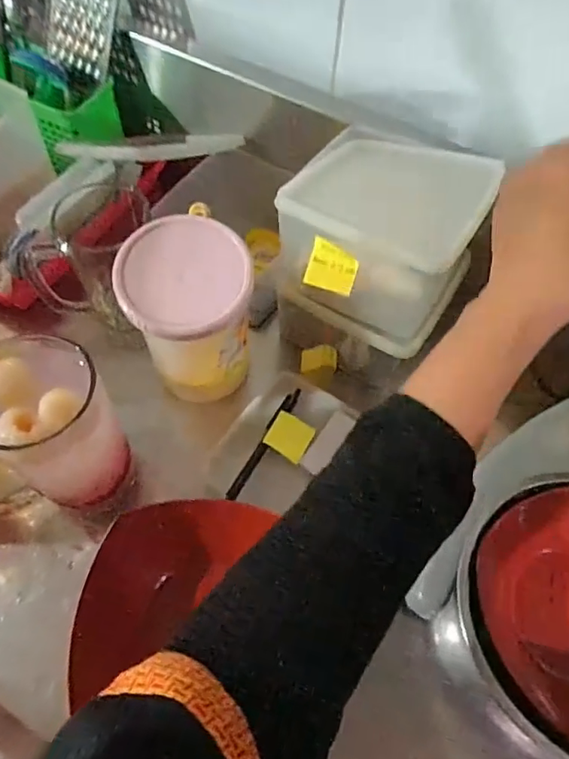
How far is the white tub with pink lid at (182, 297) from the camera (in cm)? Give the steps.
Edges: (182, 214), (183, 400)
Real span ~ 15.6 cm
Apparent span = sqrt((183 - 182)**2 + (400 - 214)**2) = 186 px
Focal length ~ 540 px
Distance = focal length * real span / apparent span = 540 * 15.6 / 186 = 45.3 cm
